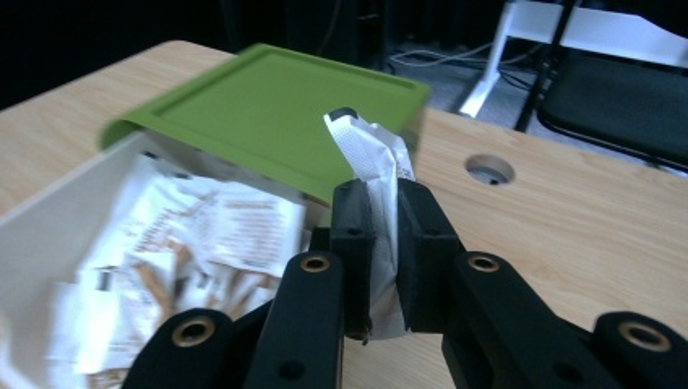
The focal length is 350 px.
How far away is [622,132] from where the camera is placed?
73.1 cm

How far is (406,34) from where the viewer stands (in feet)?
6.502

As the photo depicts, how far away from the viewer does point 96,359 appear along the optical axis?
175mm

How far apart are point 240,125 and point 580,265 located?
27.6 centimetres

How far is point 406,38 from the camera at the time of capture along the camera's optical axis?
6.536 ft

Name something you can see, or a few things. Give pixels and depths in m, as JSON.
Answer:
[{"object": "wooden table", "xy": [568, 219], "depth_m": 0.313}, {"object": "white paper packet", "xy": [378, 174], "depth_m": 0.109}]

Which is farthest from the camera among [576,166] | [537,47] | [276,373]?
[537,47]

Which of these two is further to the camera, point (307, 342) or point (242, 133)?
point (242, 133)

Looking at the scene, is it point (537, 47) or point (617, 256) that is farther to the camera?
point (537, 47)

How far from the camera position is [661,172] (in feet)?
1.176

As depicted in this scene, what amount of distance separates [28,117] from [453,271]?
0.540 meters

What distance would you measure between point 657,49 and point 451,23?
0.878 m

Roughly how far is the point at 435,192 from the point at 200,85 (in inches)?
8.74

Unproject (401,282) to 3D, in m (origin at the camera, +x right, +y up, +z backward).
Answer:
(0.015, -0.022, -0.089)

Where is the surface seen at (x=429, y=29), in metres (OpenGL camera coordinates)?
(0.473, 0.904, -1.912)

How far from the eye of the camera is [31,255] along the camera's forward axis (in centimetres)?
17.2

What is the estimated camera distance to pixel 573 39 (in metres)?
1.405

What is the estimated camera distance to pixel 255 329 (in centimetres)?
6.8
